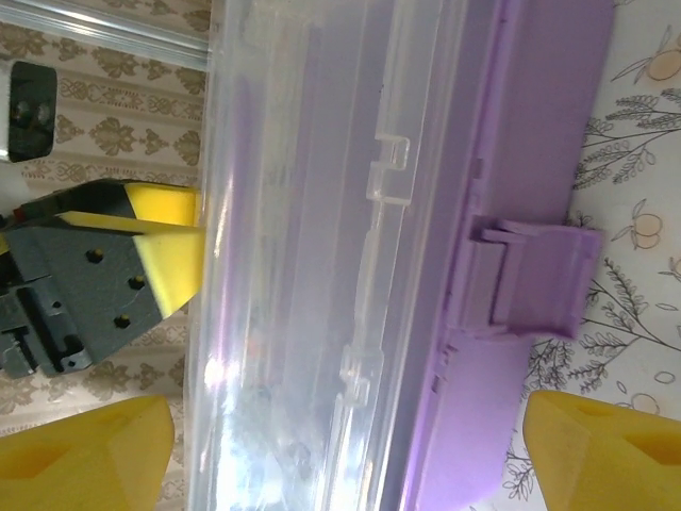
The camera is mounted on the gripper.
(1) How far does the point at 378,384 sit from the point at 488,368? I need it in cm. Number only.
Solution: 4.9
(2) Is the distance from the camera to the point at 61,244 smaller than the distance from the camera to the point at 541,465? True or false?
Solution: False.
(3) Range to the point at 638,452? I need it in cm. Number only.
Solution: 6.3
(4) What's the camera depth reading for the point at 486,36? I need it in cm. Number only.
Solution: 13.4
